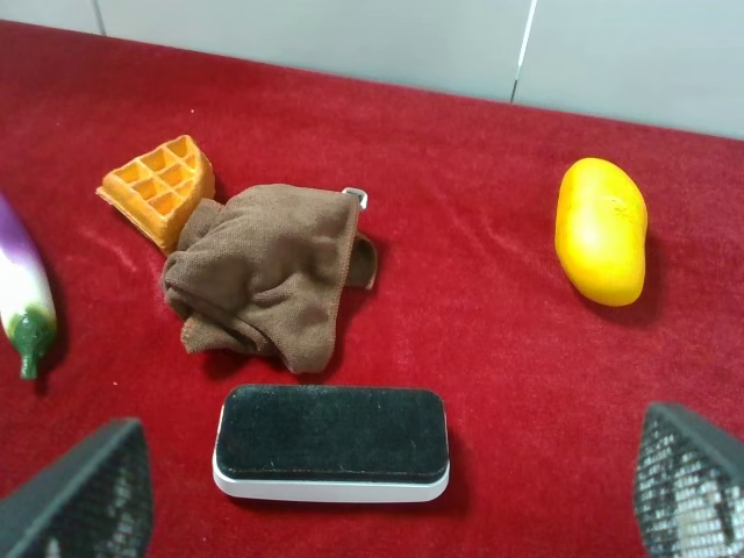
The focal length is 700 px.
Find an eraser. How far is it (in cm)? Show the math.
Pixel: (333, 441)
Opposite edges: (215, 444), (448, 444)
Span in pixels = 448 - 215 = 233 px
True span ≈ 11.4 cm
Distance from the camera = focal length × true span / span in pixels = 700 × 11.4 / 233 = 34.2 cm
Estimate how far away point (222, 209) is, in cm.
44.7
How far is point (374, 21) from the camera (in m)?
0.623
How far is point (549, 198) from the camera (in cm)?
53.5
